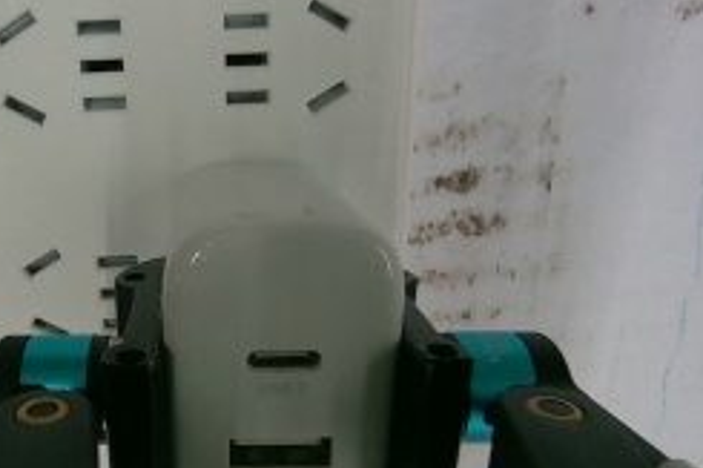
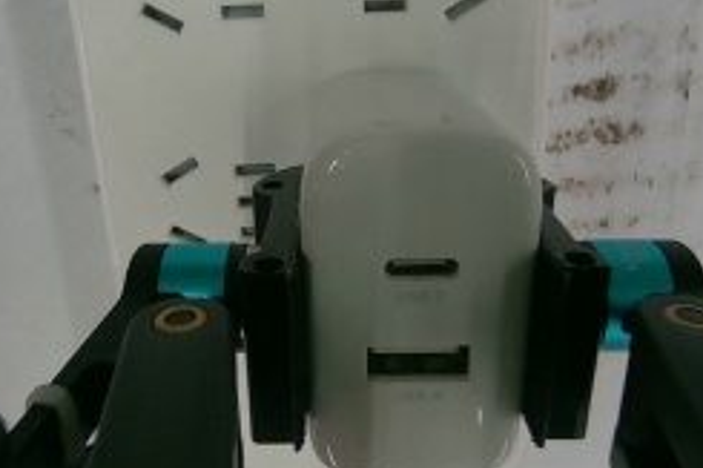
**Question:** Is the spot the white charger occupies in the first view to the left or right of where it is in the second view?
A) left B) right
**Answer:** A

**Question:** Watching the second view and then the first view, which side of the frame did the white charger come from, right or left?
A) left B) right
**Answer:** B

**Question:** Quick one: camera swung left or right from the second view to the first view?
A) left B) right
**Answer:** B

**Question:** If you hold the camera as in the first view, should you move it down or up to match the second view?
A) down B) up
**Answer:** A

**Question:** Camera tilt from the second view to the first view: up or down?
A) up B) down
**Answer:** A

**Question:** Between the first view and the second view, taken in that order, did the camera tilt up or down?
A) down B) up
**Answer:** A

